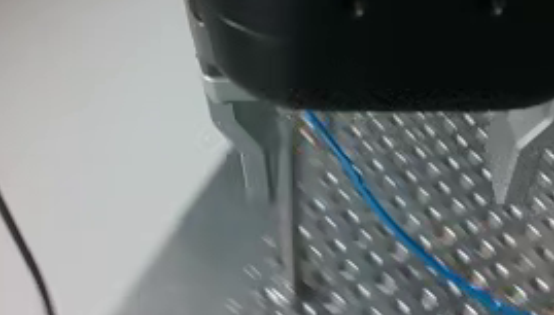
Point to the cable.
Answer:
(433, 262)

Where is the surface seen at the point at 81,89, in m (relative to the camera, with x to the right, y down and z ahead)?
(-0.151, -0.053, 0.508)

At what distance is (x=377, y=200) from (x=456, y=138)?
69 mm

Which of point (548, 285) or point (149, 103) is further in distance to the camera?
point (149, 103)

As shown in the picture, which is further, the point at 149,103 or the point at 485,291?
the point at 149,103

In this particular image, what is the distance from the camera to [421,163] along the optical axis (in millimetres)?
355

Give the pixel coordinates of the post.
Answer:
(289, 208)

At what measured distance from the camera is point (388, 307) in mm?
296

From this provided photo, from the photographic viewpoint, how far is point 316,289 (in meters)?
0.304

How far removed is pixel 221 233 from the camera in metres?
0.328

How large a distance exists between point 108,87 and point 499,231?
324 millimetres

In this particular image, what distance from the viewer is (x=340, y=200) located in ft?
1.113

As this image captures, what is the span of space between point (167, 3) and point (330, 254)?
35.0 cm

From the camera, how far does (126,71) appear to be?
20.40 inches

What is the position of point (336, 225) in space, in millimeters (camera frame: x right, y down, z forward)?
(31, 36, 328)

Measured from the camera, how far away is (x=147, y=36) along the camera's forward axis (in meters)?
0.549

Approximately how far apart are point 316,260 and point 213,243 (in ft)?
0.176

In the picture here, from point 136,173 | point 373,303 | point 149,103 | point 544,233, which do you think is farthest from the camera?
point 149,103

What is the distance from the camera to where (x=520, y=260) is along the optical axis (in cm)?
31.2
